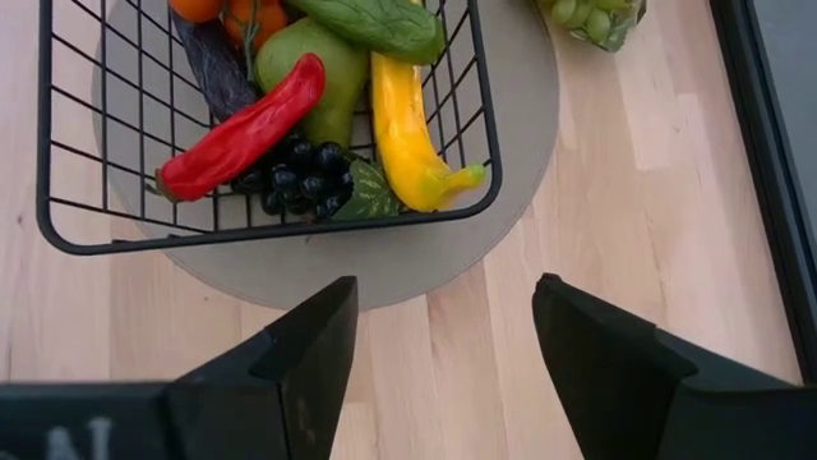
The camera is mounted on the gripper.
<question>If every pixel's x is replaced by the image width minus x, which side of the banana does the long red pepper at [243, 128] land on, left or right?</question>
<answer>Right</answer>
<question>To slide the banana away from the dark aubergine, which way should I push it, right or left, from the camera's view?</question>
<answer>Right</answer>
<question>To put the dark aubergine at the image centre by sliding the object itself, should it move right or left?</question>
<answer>Right</answer>
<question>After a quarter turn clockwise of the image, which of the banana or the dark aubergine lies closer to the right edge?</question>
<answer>The dark aubergine</answer>
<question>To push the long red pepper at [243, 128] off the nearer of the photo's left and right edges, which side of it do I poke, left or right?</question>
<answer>Right</answer>
